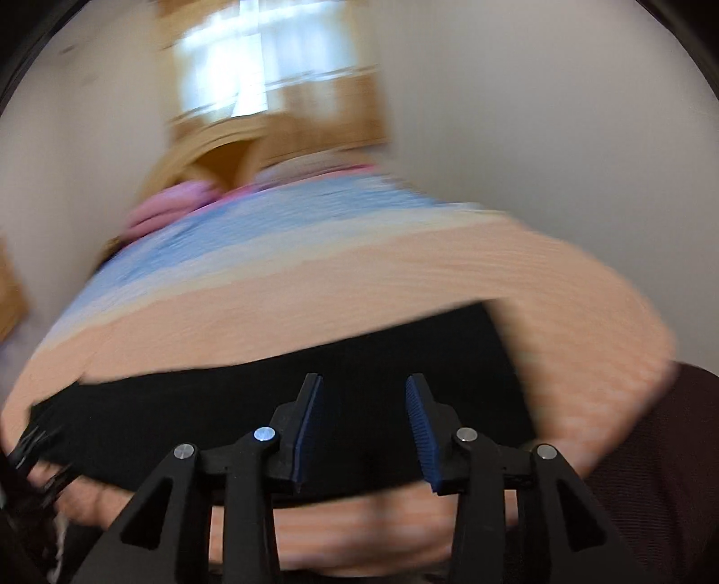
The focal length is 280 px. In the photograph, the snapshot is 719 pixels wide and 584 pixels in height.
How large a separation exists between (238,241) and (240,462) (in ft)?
2.399

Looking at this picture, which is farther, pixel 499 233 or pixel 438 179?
pixel 438 179

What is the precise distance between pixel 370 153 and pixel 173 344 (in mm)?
1882

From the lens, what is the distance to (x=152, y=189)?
149.2cm

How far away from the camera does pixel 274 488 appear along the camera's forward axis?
0.062 metres

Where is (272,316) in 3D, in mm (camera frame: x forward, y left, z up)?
(341, 114, -9)

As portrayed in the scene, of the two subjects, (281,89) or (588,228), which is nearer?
(588,228)

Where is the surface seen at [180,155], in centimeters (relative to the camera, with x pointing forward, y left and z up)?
(143.3, 130.2, 110.3)

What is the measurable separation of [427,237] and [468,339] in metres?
0.253

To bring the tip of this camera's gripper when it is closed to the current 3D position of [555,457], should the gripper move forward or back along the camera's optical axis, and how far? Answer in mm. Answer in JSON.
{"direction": "back", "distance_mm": 70}

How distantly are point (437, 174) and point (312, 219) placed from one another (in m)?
1.638

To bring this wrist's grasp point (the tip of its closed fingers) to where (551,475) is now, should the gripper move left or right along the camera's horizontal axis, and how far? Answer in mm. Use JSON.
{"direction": "right", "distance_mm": 51}

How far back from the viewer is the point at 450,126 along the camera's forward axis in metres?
1.567

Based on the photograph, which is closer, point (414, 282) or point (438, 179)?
point (414, 282)

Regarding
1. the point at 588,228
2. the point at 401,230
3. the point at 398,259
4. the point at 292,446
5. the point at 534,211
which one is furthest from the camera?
the point at 534,211

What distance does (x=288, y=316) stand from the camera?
0.331m

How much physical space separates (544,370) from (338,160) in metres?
1.674

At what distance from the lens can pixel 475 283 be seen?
0.279 metres

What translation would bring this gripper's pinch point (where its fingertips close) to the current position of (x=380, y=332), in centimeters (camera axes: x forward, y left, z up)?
(13.1, -1.6, 1.5)

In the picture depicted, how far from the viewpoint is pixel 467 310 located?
24.9 cm

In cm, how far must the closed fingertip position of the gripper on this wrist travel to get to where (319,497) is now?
10.3

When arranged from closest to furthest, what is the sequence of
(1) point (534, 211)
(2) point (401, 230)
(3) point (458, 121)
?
(2) point (401, 230), (1) point (534, 211), (3) point (458, 121)

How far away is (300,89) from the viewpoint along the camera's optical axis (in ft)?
4.442

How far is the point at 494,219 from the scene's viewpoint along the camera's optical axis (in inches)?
18.45

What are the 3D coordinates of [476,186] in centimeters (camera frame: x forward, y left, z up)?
(160.0, -76.1, 82.2)

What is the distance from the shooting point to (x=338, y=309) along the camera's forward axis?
31.3 centimetres

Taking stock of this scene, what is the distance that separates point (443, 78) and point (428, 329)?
6.644 ft
